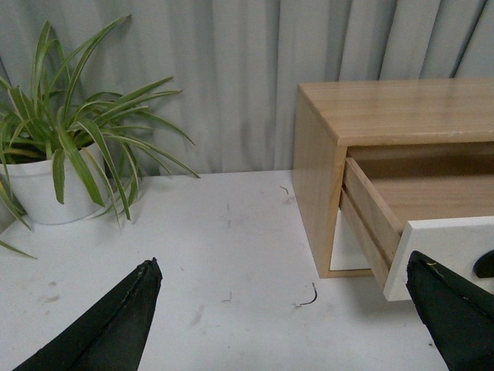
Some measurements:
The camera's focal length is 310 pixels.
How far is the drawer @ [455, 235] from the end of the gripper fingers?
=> 0.176 m
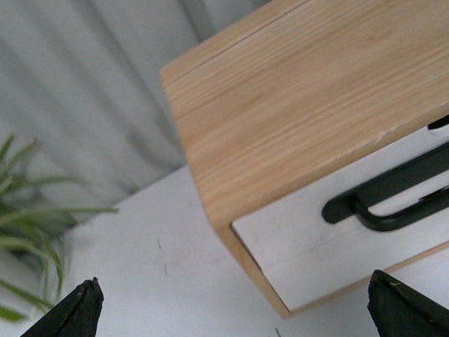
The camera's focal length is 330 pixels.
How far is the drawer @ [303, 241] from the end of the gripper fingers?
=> 0.178 m
